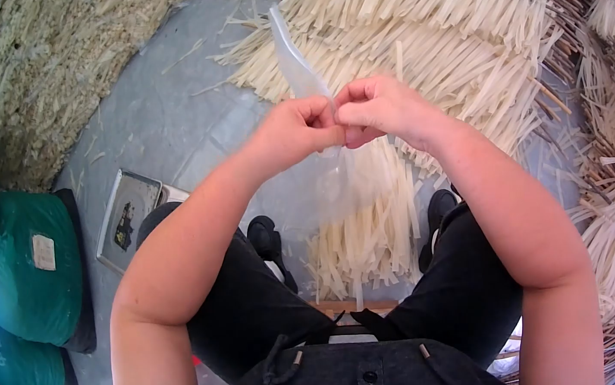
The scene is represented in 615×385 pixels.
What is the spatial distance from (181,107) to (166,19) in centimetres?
67.0

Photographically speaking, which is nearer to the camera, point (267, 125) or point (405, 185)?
point (267, 125)

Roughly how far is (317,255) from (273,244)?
125mm

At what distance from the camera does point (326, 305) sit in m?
0.66

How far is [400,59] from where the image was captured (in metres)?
0.72

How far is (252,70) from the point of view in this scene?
2.871ft

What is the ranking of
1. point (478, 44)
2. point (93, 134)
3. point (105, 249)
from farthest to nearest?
point (93, 134)
point (105, 249)
point (478, 44)

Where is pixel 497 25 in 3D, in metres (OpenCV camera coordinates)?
(0.606, -0.555, 0.569)

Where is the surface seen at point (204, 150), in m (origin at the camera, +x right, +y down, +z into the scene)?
(-0.346, -0.138, 0.836)

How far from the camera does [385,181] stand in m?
0.70

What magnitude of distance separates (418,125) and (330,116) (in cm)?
9.9

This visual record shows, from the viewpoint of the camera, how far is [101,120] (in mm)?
962

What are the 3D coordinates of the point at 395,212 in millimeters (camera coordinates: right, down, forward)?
(234, 53, 675)

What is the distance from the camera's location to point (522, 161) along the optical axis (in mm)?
706

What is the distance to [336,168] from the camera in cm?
73.1

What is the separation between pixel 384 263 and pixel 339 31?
0.77 meters

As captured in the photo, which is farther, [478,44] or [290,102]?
[478,44]

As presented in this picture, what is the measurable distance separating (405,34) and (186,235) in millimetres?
844

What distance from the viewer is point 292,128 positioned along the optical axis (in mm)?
263

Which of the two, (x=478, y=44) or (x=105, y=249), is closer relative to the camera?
(x=478, y=44)

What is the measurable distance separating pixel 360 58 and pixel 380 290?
731 mm

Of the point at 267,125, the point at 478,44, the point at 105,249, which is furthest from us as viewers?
the point at 105,249

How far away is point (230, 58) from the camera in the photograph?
935 mm
